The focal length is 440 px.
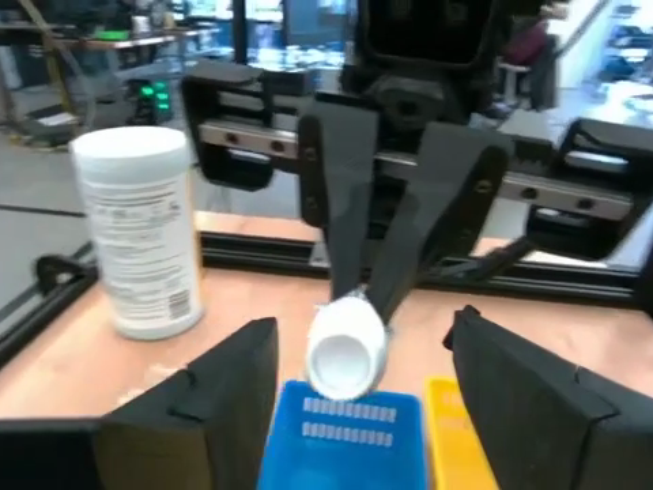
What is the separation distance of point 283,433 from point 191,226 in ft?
0.77

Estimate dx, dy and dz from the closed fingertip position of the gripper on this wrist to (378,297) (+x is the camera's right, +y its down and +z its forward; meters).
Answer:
(0.006, -0.005, 0.017)

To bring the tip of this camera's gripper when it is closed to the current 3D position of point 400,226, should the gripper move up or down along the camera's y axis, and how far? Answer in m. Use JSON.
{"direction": "up", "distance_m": 0.026}

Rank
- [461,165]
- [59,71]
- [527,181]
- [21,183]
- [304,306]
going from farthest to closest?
[59,71], [21,183], [304,306], [527,181], [461,165]

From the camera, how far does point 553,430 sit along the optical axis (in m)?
0.07

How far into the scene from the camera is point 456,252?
0.17 metres

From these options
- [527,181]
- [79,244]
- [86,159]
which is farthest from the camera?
[79,244]

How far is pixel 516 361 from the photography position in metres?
0.08

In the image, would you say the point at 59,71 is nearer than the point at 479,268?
No

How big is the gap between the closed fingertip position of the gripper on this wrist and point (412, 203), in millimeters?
50

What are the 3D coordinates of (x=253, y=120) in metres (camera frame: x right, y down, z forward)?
(-0.031, -0.053, 0.189)

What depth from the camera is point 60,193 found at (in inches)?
117.33

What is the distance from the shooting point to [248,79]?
163mm

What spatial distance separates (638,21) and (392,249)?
5.62 metres

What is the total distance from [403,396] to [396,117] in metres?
0.25

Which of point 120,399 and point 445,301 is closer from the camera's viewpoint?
point 120,399

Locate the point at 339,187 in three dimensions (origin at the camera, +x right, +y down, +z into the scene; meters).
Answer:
(0.004, -0.019, 0.148)

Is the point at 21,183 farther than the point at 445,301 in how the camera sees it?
Yes

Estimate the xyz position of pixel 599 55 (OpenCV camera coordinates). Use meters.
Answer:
(2.813, -1.958, 4.548)

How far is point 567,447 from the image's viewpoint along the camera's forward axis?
0.207 feet

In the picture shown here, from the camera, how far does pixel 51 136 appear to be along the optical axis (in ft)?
12.83

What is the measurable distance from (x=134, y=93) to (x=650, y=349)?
4815mm

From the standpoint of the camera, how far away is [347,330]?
0.10 meters

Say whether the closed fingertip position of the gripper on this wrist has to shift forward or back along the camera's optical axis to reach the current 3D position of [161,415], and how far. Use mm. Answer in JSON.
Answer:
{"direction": "back", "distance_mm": 50}

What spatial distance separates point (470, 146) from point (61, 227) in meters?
2.89

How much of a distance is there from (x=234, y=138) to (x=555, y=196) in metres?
0.13

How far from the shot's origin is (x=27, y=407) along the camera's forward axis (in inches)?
15.61
